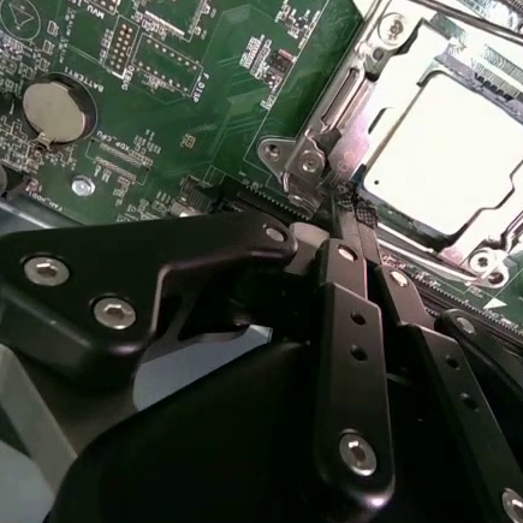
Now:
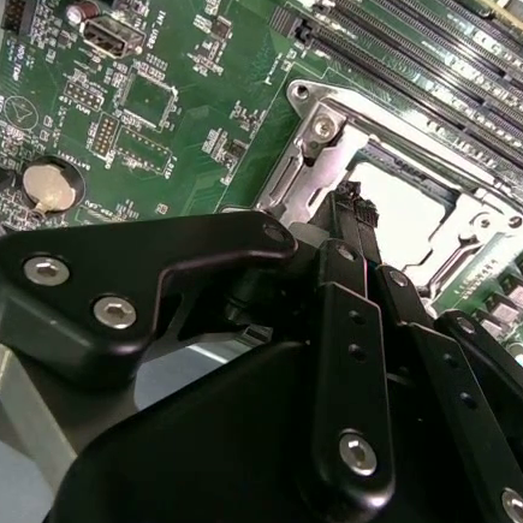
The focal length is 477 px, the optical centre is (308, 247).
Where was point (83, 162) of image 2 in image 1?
[95, 82]
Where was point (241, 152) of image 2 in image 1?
[287, 66]
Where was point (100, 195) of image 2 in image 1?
[115, 124]
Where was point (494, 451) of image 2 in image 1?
on the gripper
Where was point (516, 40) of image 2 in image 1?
out of view
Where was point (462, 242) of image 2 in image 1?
out of view
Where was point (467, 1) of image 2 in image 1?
out of view
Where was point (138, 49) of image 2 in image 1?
out of view
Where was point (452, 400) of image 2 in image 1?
on the gripper
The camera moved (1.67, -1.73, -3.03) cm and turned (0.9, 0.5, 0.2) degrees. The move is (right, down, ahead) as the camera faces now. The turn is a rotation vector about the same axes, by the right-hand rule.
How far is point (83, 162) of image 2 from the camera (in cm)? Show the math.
Match in image 1: (95, 82)
Lens distortion: small
Without the rotation = (95, 82) rotated by (-0.9, -0.5, -0.2) degrees = (91, 90)
Shift in y = 90 − 162 = -72 px
Pixels from centre = 90 − 247 = -157 px
Depth = (focal length × move down − pixels from centre × move ahead) / shift = (477 × (-1.73) − (-157) × (-3.03)) / (-72) = (-825.21 − 475.71) / (-72) = -1300.92 / (-72) = 18.1 cm
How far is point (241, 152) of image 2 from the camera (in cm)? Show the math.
Match in image 1: (287, 66)
Lens distortion: small
Without the rotation = (287, 66) rotated by (-0.9, -0.5, -0.2) degrees = (282, 75)
Shift in y = 75 − 152 = -77 px
Pixels from centre = 75 − 247 = -172 px
Depth = (focal length × move down − pixels from centre × move ahead) / shift = (477 × (-1.73) − (-172) × (-3.03)) / (-77) = (-825.21 − 521.16) / (-77) = -1346.37 / (-77) = 17.5 cm
